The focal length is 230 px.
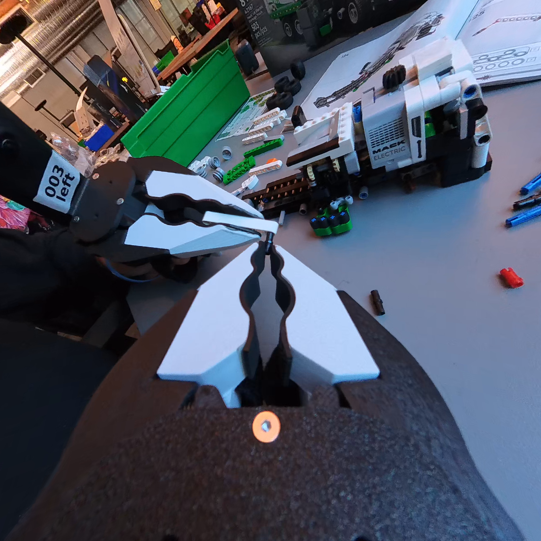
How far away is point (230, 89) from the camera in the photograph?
0.501 m

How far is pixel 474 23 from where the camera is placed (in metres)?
0.222

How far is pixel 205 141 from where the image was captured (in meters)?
0.515

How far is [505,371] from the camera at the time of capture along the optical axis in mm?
103

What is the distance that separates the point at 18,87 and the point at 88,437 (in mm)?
7195

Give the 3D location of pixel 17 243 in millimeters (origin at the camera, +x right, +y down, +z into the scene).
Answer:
(-327, -35, 293)

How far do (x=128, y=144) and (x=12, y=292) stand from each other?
1.523ft

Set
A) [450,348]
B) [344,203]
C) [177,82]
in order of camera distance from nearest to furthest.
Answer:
[450,348] < [344,203] < [177,82]

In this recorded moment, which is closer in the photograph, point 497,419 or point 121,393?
point 121,393

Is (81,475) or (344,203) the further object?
(344,203)

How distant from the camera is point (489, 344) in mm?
111

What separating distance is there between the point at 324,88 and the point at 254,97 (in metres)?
0.241

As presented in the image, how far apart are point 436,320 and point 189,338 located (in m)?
0.130

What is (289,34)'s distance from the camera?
0.435 meters

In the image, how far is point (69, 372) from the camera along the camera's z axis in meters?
0.221

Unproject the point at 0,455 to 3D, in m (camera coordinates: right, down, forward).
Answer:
(-0.178, 0.122, 0.150)

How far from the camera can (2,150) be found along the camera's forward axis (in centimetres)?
13.1

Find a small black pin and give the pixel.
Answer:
(268, 237)
